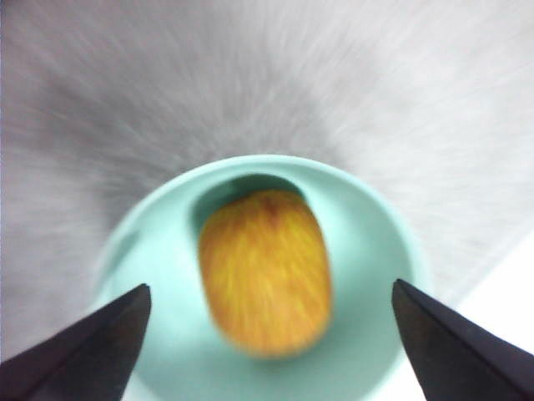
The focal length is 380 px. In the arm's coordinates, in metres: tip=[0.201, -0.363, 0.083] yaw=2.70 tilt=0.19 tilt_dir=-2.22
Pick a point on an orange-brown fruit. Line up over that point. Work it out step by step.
Orange-brown fruit: at (266, 271)
Spot straight below the gripper: (274, 271)
Offset right in the image: about -0.003 m
Offset up in the image: about 0.000 m
Image right, in the arm's axes = (cos(yaw), sin(yaw)) = (cos(2.70), sin(2.70)) = (-0.904, 0.427)
Image up, in the arm's axes = (-sin(yaw), cos(yaw)) = (-0.427, -0.904)
Move = offset right * image right + offset up * image up = -0.003 * (-0.904, 0.427) + 0.000 * (-0.427, -0.904) = (0.003, -0.001) m
Target = tip + move = (0.201, -0.363) + (0.003, -0.001) = (0.204, -0.364) m
Distance to move = sqrt(0.003^2 + (-0.001)^2) = 0.003 m
Already lined up (within 0.02 m)? 0.003 < 0.02, so yes
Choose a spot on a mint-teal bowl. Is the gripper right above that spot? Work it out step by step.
Mint-teal bowl: at (367, 321)
Spot straight below the gripper: (274, 271)
Offset right in the image: about 0.049 m
Offset up in the image: about -0.045 m
Image right, in the arm's axes = (cos(yaw), sin(yaw)) = (cos(2.70), sin(2.70)) = (-0.904, 0.427)
Image up, in the arm's axes = (-sin(yaw), cos(yaw)) = (-0.427, -0.904)
Move = offset right * image right + offset up * image up = 0.049 * (-0.904, 0.427) + (-0.045) * (-0.427, -0.904) = (-0.025, 0.062) m
Target = tip + move = (0.201, -0.363) + (-0.025, 0.062) = (0.176, -0.301) m
Distance to move = sqrt((-0.025)^2 + 0.062^2) = 0.067 m
Lined up (within 0.02 m)? 0.067 >= 0.02, so no
